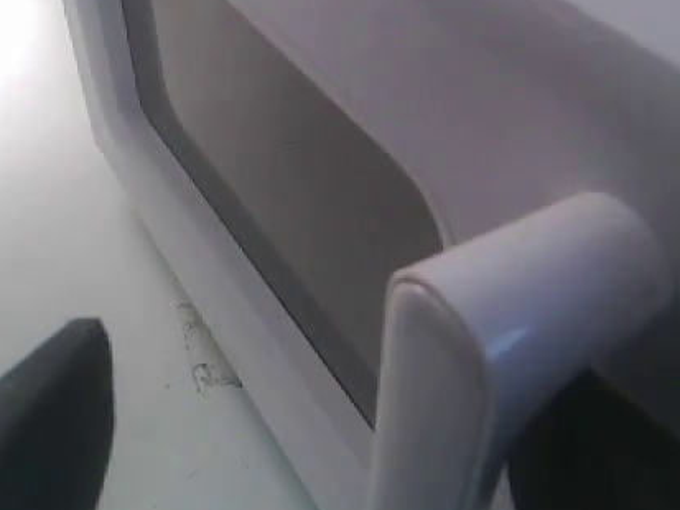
Query: Does the spot at (x=201, y=430) sit beyond the 62 cm mark from the camera? Write 1 for yes and 0 for no.
Result: 0
Query: Which of the spot at (x=575, y=165) or the spot at (x=275, y=486) is the shorter distance from the camera?
Result: The spot at (x=575, y=165).
Query: Which object lies further away from the lens, the spot at (x=231, y=407) or the spot at (x=442, y=124)?
Result: The spot at (x=231, y=407).
Query: Distance of the spot at (x=231, y=407) relative to the spot at (x=28, y=326) (cm)? A rough figure will do.
Result: 9 cm.
Query: How far does the camera sit from the spot at (x=204, y=318) (cm)? A rough figure will do.
Result: 30 cm.
Query: What's the z-distance of the spot at (x=28, y=326) from the camera (cm)? A rough figure will do.
Result: 32 cm.
Query: Next, the distance between the spot at (x=275, y=486) and the spot at (x=575, y=165). Use cm. A rough figure will do.
Result: 20 cm.
